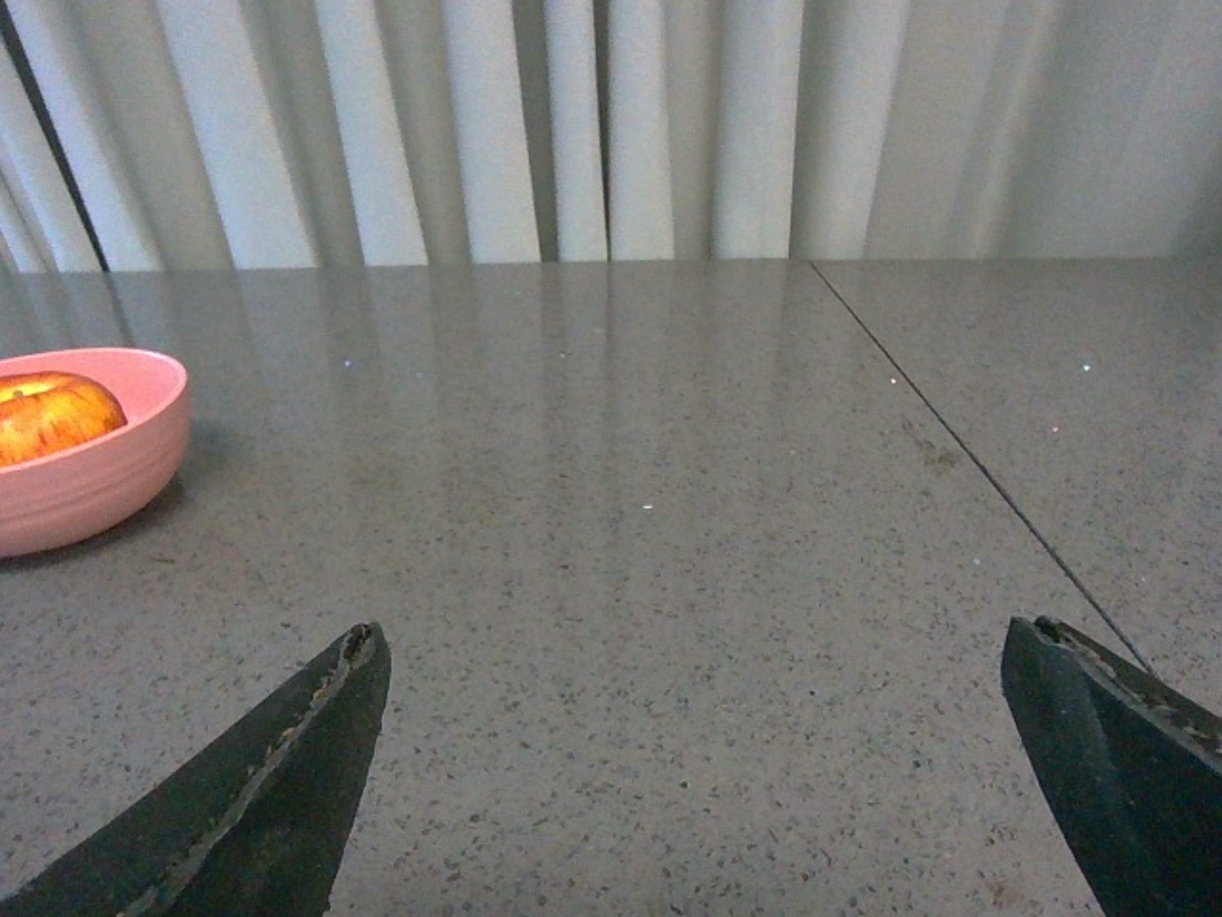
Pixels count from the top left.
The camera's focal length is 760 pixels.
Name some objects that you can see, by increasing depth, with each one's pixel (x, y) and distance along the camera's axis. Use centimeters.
pink bowl: [71, 495], 29.4 cm
red yellow apple: [44, 413], 31.8 cm
white vertical blind: [189, 132], 67.6 cm

